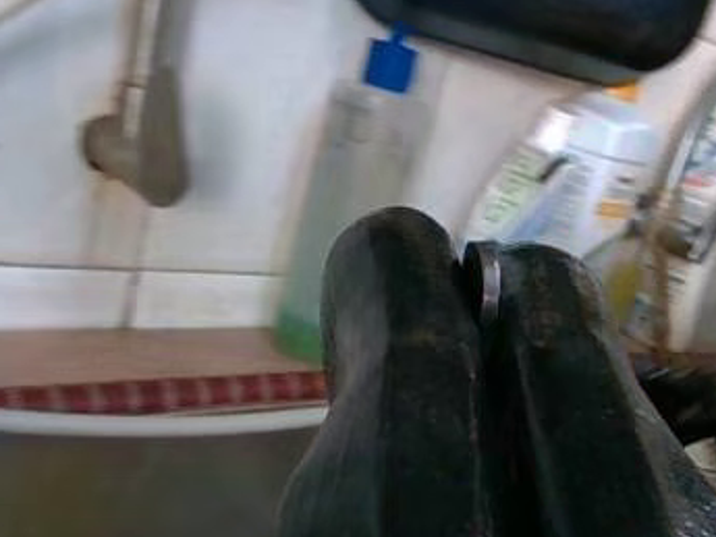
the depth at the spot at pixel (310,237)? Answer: I'd say 50.5 centimeters.
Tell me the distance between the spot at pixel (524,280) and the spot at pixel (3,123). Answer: About 39.3 centimeters apart.
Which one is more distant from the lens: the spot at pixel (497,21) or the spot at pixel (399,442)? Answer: The spot at pixel (497,21) is further away.
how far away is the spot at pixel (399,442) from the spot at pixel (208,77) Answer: About 44.0 centimeters apart.
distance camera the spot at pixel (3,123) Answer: Close to 42.3 centimeters.
